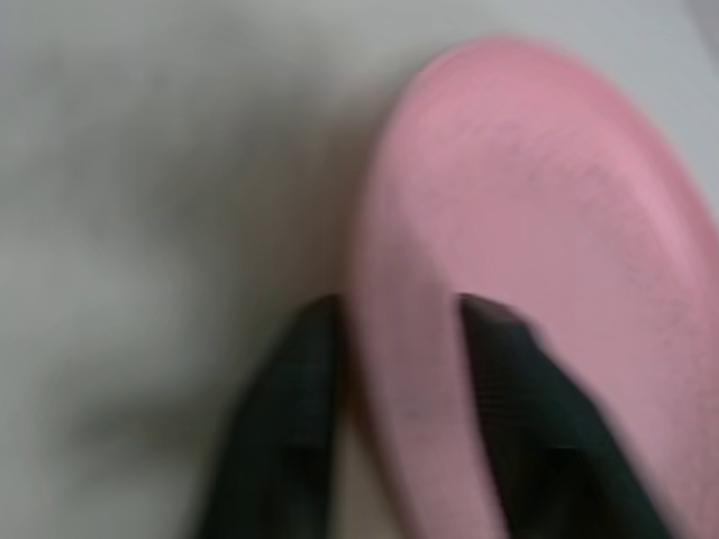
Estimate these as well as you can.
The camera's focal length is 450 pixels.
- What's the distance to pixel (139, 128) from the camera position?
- about 10.2 centimeters
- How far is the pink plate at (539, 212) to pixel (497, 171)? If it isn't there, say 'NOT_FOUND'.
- about 2.7 centimeters
